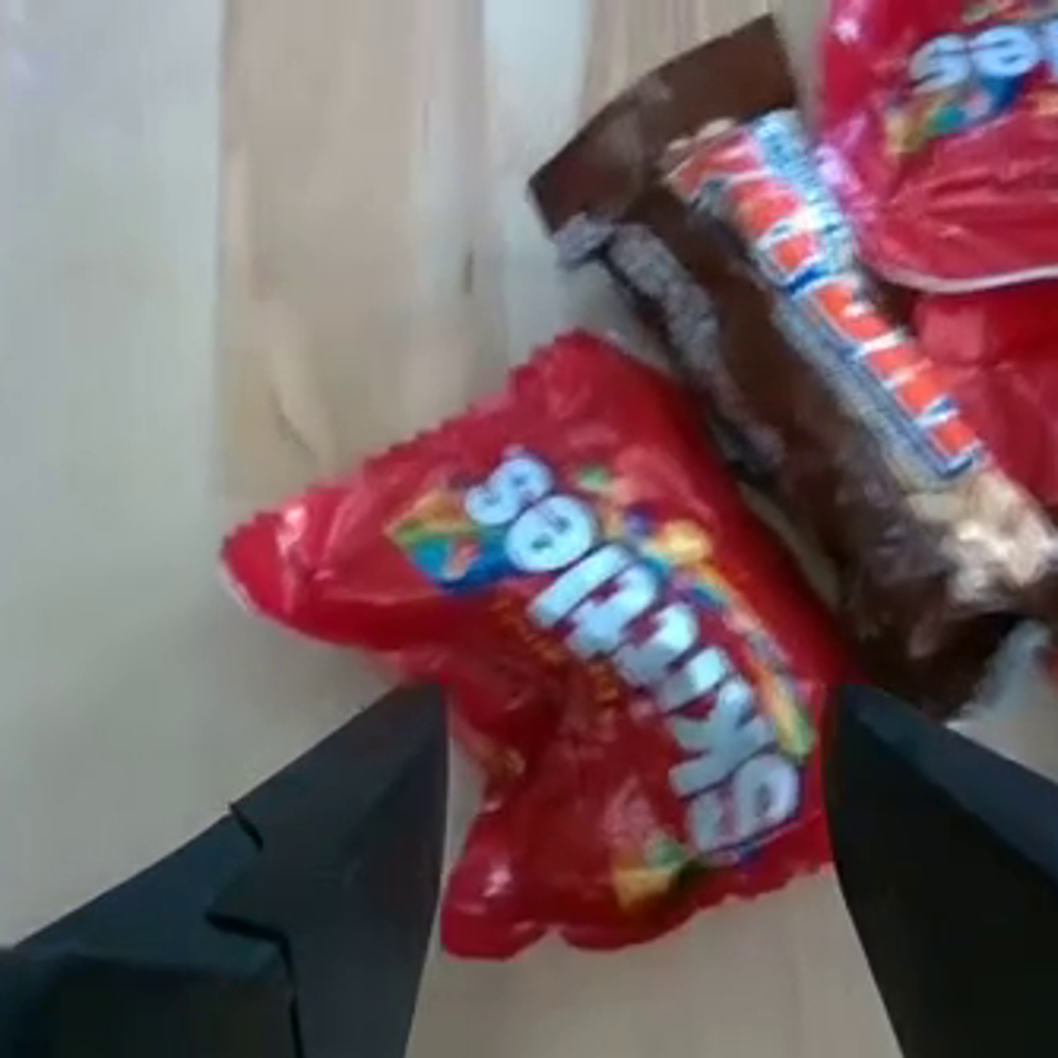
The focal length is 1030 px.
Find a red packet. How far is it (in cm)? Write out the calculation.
Location: (536, 555)
Edge pixels: (433, 431), (709, 905)
Apparent size = sqrt((709 - 433)^2 + (905 - 431)^2) = 548 px
Actual size ≈ 6.6 cm
Depth = focal length * actual size / apparent size = 1030 * 6.6 / 548 = 12.4 cm
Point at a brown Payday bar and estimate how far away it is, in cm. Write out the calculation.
Location: (682, 194)
Edge pixels: (635, 87), (993, 660)
Apparent size = sqrt((993 - 635)^2 + (660 - 87)^2) = 676 px
Actual size ≈ 8.7 cm
Depth = focal length * actual size / apparent size = 1030 * 8.7 / 676 = 13.3 cm
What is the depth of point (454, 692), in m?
0.120
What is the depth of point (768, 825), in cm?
11.4
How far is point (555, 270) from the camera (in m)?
0.153
